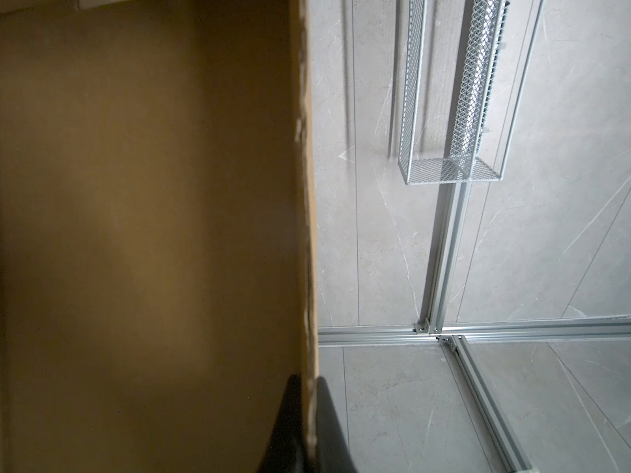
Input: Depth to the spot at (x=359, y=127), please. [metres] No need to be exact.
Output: About 0.47 m
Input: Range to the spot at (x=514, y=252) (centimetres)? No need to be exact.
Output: About 58 cm
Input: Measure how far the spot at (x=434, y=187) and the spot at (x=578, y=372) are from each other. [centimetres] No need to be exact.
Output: About 54 cm
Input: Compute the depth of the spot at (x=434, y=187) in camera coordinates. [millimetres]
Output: About 522 mm
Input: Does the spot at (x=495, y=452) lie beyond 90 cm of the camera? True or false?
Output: False
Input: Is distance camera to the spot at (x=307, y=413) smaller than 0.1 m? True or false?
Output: True
